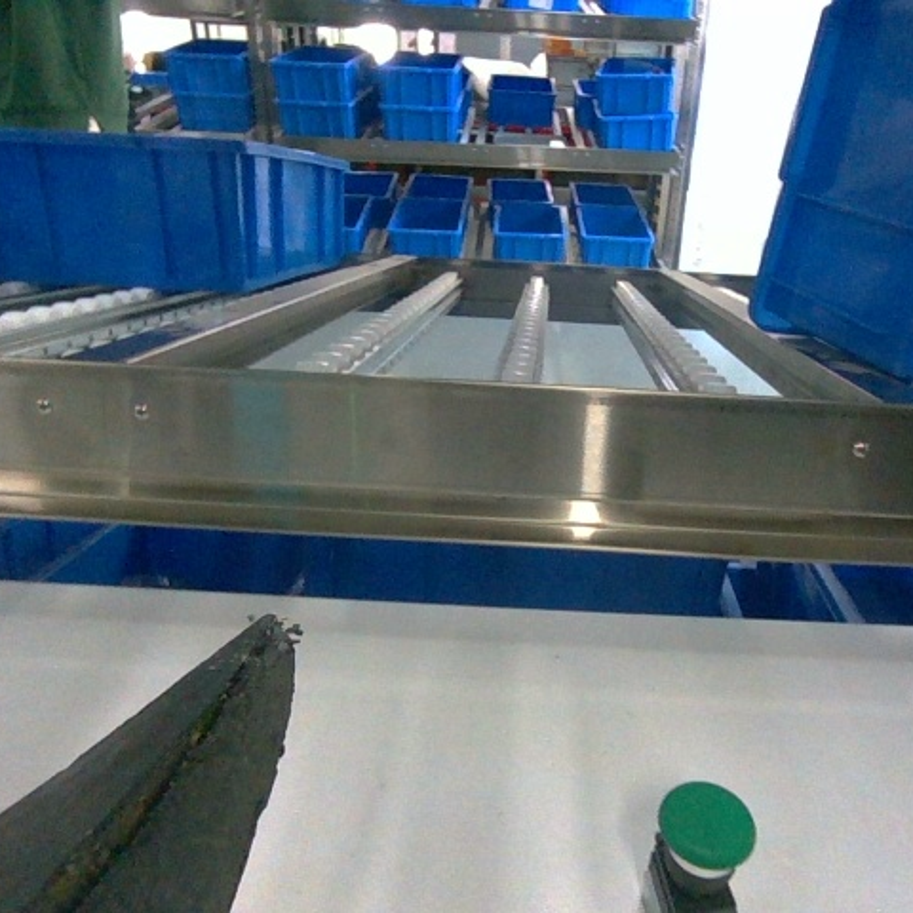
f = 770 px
[request] Relative to the gripper, how far over to the left or right is the green button @ 706,828? Measure in meters. Tell me briefly.
[reply] That's 0.055m right.
[request] wrist camera vertical offset from the tool axis to the green button @ 706,828
Measure in meters. Tell me briefly.
[reply] 0.196m down relative to the gripper axis.
[request] Advance the TCP 0.27m along its approach direction: would it remain short of the green button @ 706,828? Reply YES or NO.
[reply] NO
